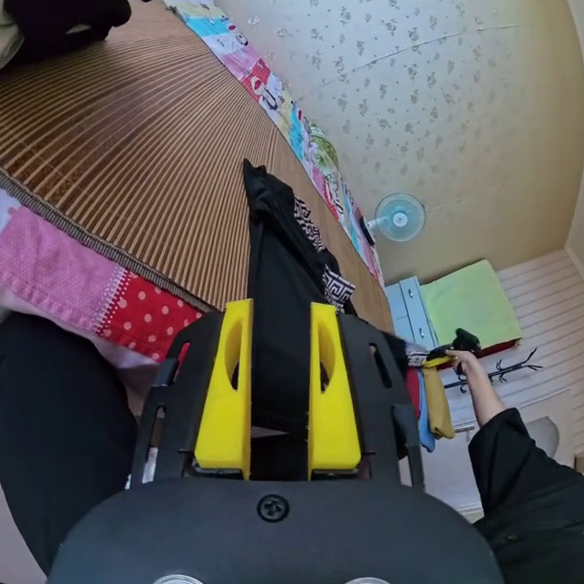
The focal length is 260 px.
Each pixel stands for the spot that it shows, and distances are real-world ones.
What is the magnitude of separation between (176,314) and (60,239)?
13.7 centimetres

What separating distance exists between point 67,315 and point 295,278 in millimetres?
390

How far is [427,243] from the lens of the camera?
89.59 inches

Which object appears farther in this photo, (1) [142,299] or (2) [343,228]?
(2) [343,228]

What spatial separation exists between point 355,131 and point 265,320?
5.484 ft

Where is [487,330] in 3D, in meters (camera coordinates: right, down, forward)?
(1.889, 0.340, 2.037)

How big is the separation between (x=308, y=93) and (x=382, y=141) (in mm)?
597

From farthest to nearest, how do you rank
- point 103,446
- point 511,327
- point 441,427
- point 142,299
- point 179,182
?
point 511,327, point 441,427, point 179,182, point 142,299, point 103,446

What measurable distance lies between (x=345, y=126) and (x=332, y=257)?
4.103ft

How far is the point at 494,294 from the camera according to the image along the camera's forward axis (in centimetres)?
214.4

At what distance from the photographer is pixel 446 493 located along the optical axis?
1.664m

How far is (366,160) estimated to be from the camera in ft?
5.542

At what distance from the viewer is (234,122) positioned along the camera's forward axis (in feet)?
1.833

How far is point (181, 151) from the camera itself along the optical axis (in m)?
0.349

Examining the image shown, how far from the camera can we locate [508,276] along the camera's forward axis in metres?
2.398

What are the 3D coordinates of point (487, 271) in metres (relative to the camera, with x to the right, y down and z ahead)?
(2.088, -0.250, 2.282)

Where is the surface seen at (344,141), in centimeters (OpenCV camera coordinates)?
(35.8, -103.3, 158.4)

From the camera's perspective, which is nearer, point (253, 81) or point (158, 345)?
point (158, 345)

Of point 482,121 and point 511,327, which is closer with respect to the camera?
point 482,121

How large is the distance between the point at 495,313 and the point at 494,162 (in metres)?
1.403

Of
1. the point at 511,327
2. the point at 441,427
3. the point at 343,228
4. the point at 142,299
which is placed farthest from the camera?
the point at 511,327

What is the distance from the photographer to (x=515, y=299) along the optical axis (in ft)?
7.336

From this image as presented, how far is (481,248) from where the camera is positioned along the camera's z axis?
226.3cm
